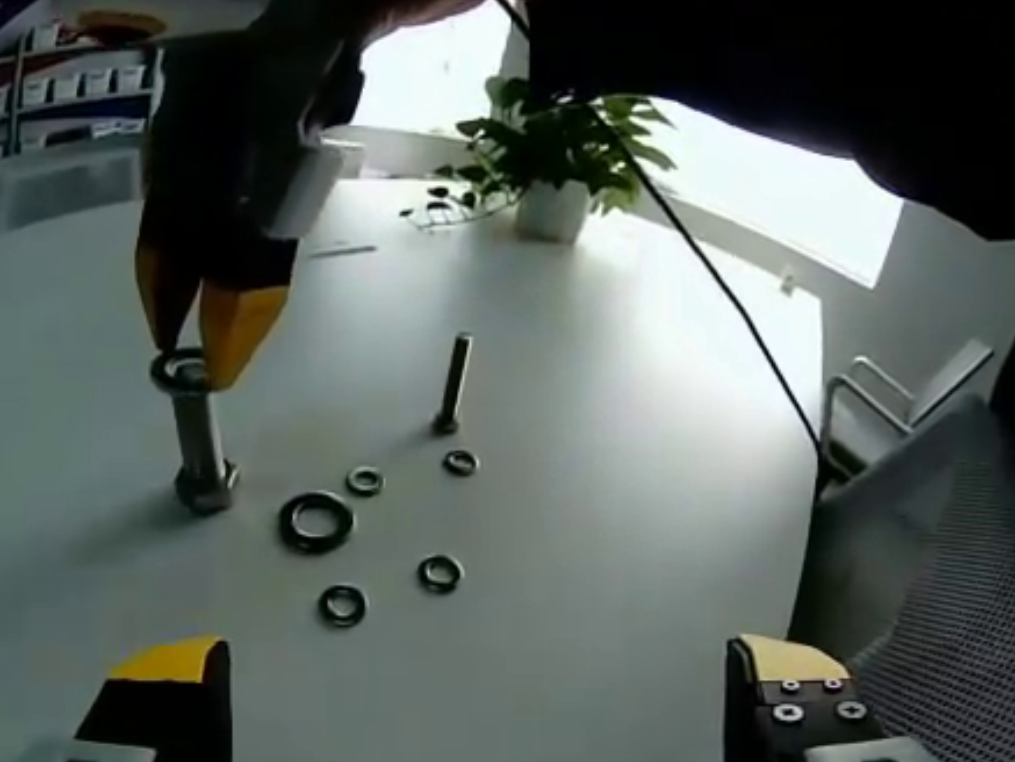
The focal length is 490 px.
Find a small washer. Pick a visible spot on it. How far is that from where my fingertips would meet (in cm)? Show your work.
Where the fingertips would meet: at (473, 667), depth ≈ 11.6 cm
Small washer: at (314, 502), depth ≈ 22.5 cm
Forward = object depth − fingertip depth = 22.5 − 11.6 = 10.9 cm
Right of the fingertips ≈ -7.2 cm
Down from the fingertips ≈ -2.7 cm
Total distance = √(forward² + right² + down²) = √(10.9² + (-7.2)² + (-2.7)²) = 13.3 cm
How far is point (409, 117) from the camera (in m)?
3.080
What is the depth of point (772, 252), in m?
2.106
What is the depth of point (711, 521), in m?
0.275
